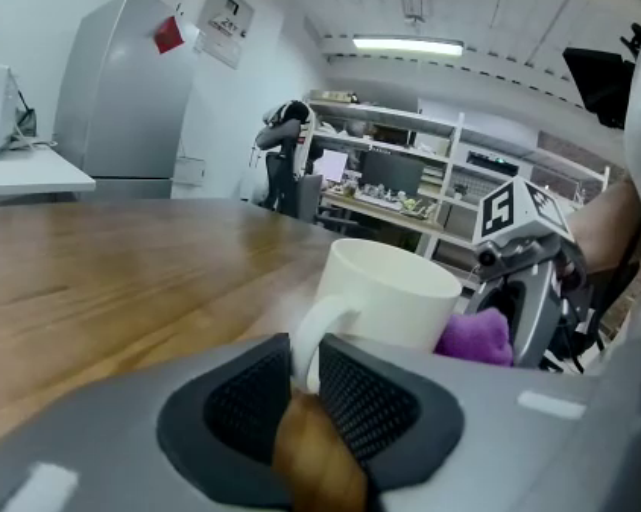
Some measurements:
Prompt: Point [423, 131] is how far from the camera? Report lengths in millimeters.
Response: 2756mm

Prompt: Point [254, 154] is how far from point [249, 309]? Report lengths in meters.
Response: 2.370m

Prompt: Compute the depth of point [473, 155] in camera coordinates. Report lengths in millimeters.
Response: 2853mm

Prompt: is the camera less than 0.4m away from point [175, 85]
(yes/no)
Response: no

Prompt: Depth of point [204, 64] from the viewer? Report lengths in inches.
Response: 47.6in

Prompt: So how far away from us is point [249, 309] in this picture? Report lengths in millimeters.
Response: 217mm

